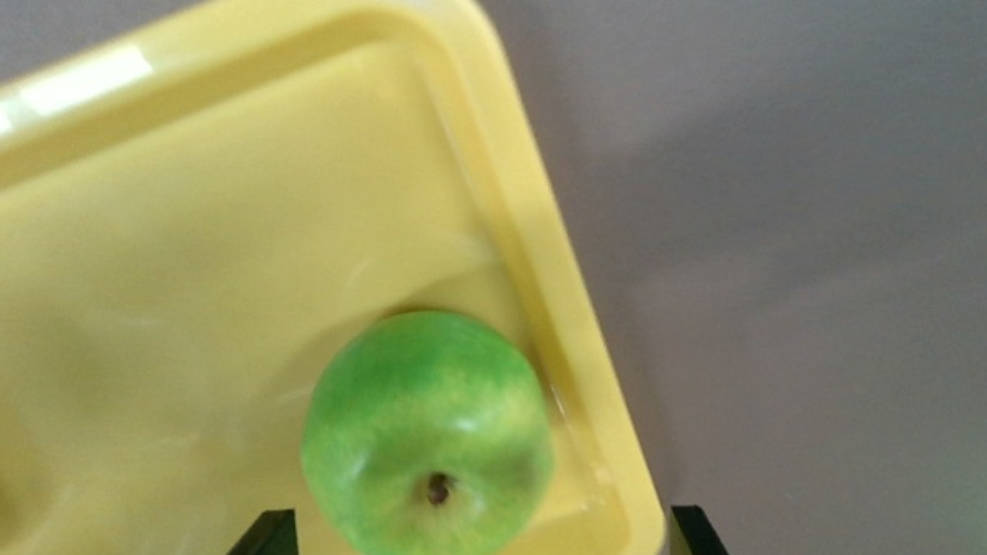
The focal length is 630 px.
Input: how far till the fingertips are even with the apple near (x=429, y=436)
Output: 1.7cm forward.
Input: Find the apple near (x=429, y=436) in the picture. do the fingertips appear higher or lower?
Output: In the picture, the fingertips appear lower than the apple near (x=429, y=436).
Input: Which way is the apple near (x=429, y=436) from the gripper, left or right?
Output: For the apple near (x=429, y=436), it's left.
